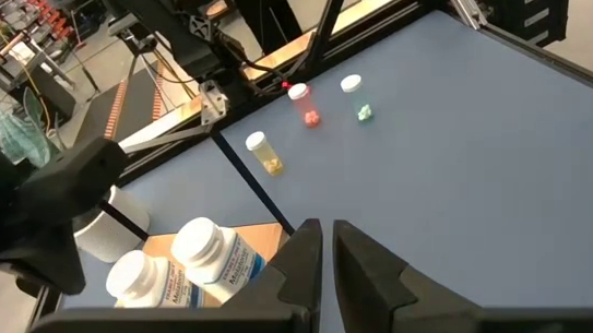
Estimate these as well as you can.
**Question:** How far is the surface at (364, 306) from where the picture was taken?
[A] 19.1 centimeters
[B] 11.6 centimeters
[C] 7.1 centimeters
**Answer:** [C]

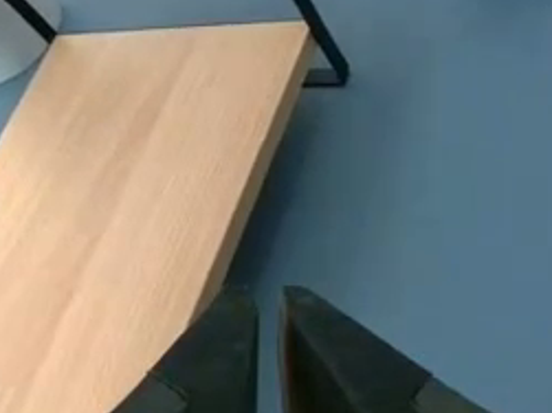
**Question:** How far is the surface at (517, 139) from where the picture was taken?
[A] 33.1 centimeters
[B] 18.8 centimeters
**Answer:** [A]

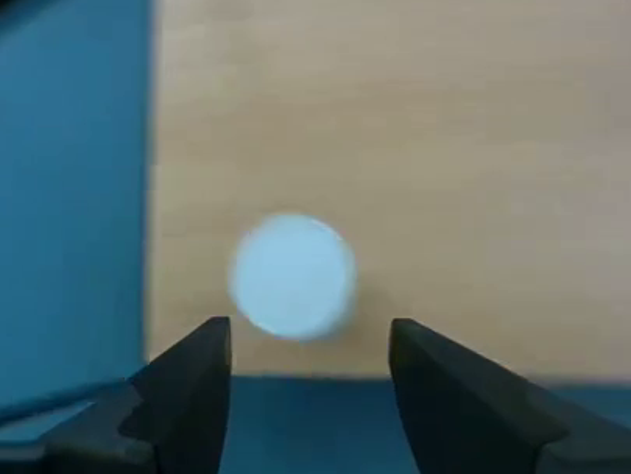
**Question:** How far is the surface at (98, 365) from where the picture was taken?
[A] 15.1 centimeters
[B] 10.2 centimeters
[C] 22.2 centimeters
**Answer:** [C]

